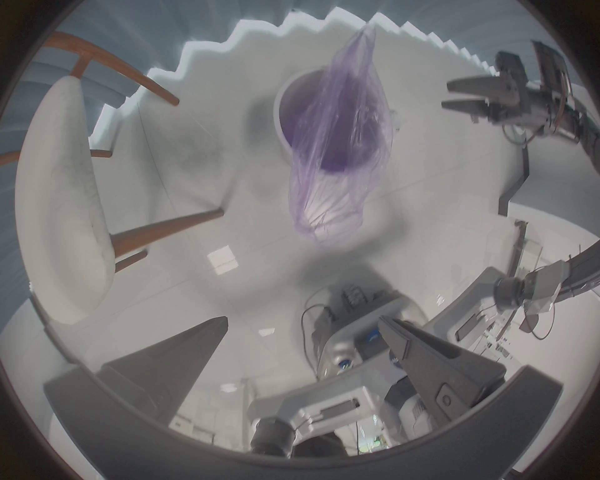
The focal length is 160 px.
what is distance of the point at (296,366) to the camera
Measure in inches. Roughly 32.2 inches.
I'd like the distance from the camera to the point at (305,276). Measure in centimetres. I'd estimate 62.1 centimetres.
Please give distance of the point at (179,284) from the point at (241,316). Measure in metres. Somewhere around 0.293 metres.
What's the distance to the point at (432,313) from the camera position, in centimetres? Around 93.1 centimetres.
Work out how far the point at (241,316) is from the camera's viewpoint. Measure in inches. Close to 25.1 inches.
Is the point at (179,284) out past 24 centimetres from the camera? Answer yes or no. Yes
